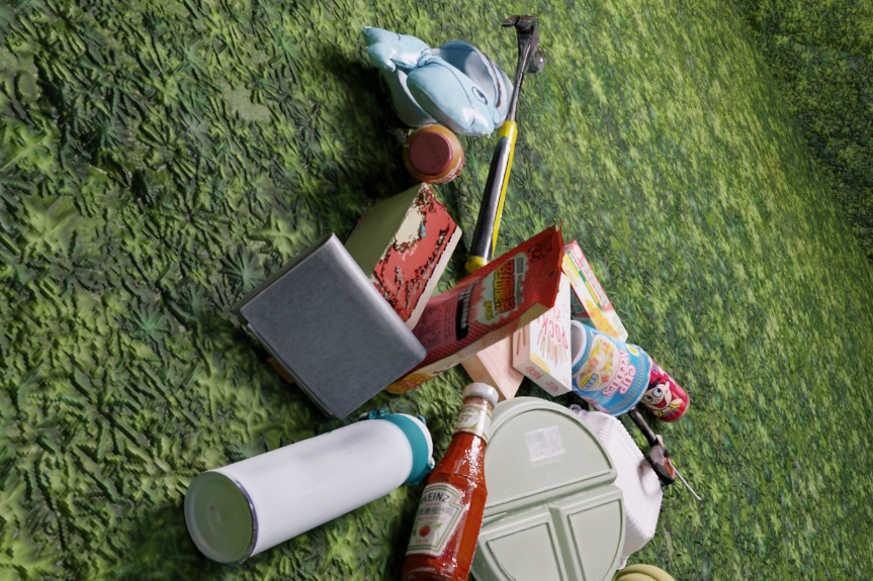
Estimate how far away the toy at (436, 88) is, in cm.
96.5
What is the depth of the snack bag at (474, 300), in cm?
82.0
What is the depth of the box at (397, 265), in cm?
84.2
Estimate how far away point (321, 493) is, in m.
0.68
